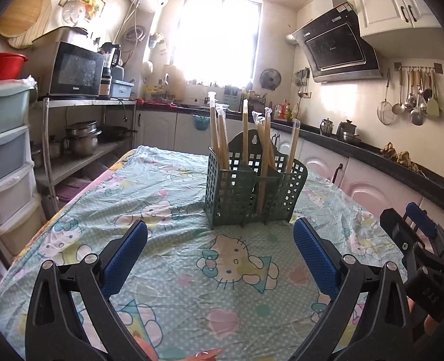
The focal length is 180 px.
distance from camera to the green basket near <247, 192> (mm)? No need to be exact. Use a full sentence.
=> In camera coordinates, the green basket near <247, 192> has a depth of 291 millimetres.
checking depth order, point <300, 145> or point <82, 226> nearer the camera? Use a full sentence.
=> Measured from the camera, the closer of point <300, 145> and point <82, 226> is point <82, 226>.
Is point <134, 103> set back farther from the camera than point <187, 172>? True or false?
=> true
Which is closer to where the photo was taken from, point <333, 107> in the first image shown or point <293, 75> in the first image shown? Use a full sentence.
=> In the comparison between point <333, 107> in the first image shown and point <293, 75> in the first image shown, the closer to the camera is point <333, 107> in the first image shown.
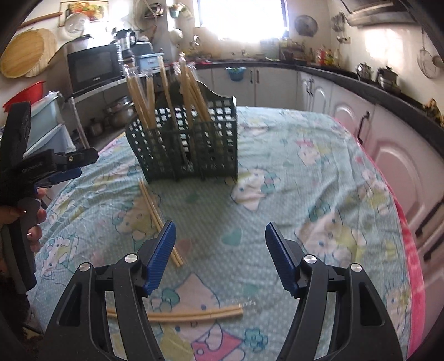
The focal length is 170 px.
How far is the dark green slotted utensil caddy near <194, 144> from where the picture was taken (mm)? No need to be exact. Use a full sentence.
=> Along the camera's viewing axis, the dark green slotted utensil caddy near <194, 144> is 251 millimetres out.
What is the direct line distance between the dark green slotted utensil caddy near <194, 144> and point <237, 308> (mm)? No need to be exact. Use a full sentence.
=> Taking depth into account, the dark green slotted utensil caddy near <194, 144> and point <237, 308> are 223 millimetres apart.
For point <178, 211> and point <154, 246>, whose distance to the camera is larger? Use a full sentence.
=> Comparing point <154, 246> and point <178, 211>, the more distant object is point <178, 211>.
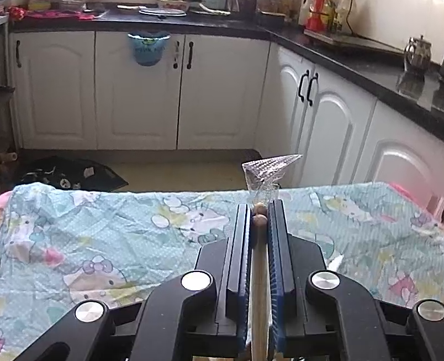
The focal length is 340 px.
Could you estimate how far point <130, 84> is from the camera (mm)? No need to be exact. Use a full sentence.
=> The distance from the camera to point <130, 84> is 1490 millimetres.
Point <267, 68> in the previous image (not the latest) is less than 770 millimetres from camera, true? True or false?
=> false
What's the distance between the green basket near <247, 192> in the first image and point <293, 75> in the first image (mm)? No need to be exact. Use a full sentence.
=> The estimated distance from point <293, 75> in the first image to the green basket near <247, 192> in the first image is 2426 millimetres.
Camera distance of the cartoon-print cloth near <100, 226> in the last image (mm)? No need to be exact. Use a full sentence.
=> The scene depth at the cartoon-print cloth near <100, 226> in the last image is 490 millimetres.
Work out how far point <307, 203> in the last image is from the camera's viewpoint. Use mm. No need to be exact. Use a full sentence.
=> The distance from the camera to point <307, 203> in the last image is 600 millimetres.
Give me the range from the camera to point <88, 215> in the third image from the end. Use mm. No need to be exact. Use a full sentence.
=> Relative to the camera, point <88, 215> in the third image from the end sits at a depth of 244 millimetres.
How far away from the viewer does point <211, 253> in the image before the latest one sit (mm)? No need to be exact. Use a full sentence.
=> Along the camera's viewing axis, point <211, 253> in the image before the latest one is 191 millimetres out.
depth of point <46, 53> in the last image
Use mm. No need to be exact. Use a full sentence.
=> The estimated depth of point <46, 53> in the last image from the camera is 1315 millimetres.
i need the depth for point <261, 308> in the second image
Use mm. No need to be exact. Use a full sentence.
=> Point <261, 308> in the second image is at a depth of 134 millimetres.
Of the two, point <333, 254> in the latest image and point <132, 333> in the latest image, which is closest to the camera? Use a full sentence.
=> Between point <333, 254> in the latest image and point <132, 333> in the latest image, the one that comes first in depth is point <132, 333> in the latest image.
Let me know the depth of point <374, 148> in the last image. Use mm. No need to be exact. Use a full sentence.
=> The picture puts point <374, 148> in the last image at a depth of 873 millimetres.
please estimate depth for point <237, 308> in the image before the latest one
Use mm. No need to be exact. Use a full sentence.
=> Seen from the camera, point <237, 308> in the image before the latest one lies at a depth of 134 millimetres.
